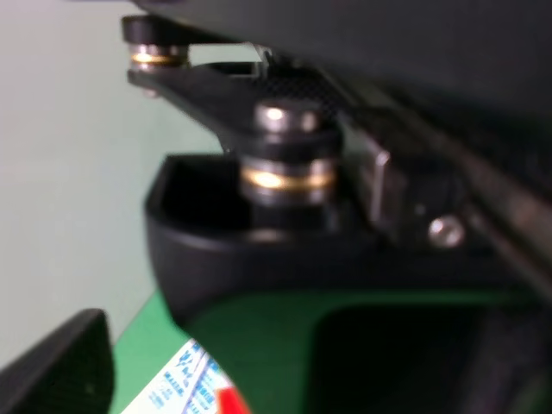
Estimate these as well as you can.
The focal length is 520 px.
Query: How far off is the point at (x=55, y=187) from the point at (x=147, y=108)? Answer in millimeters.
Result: 98
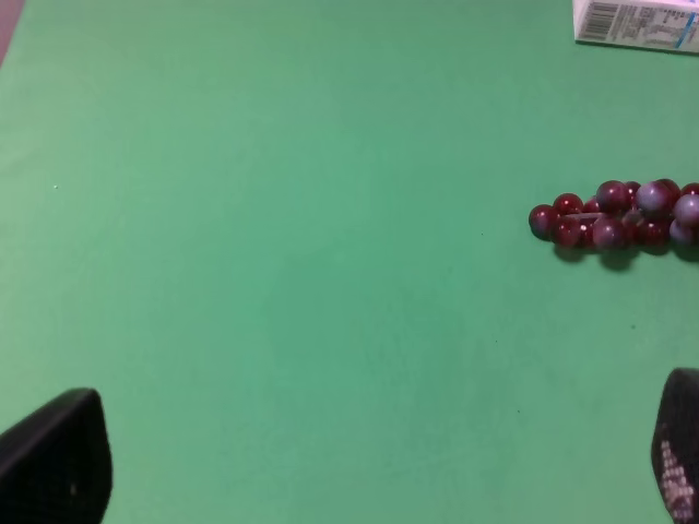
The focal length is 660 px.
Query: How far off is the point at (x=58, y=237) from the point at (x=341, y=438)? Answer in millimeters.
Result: 218
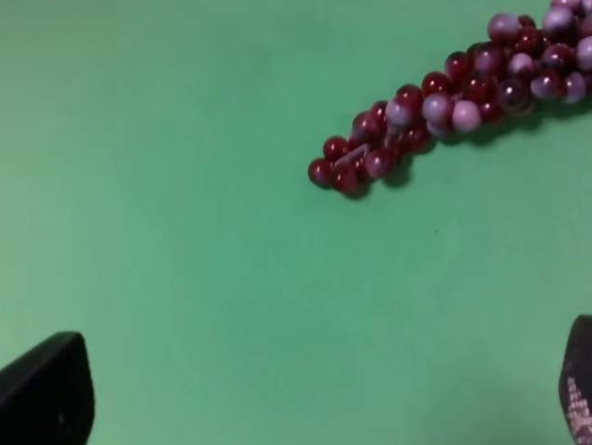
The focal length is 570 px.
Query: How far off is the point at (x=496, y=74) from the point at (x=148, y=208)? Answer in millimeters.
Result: 238
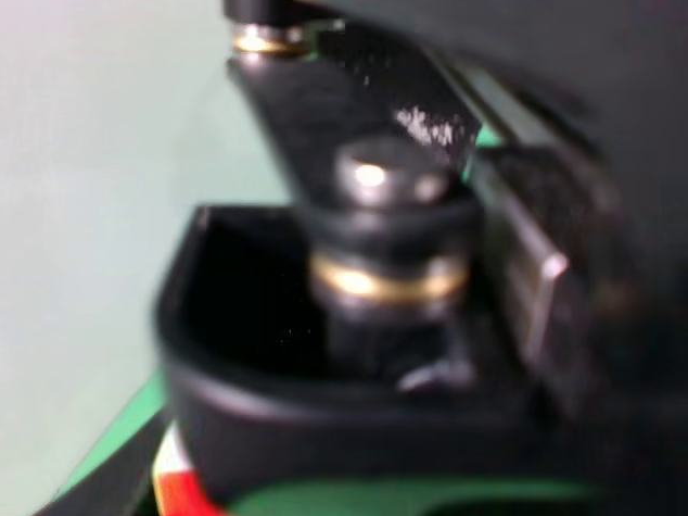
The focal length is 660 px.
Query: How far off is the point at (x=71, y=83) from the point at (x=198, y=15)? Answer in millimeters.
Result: 93
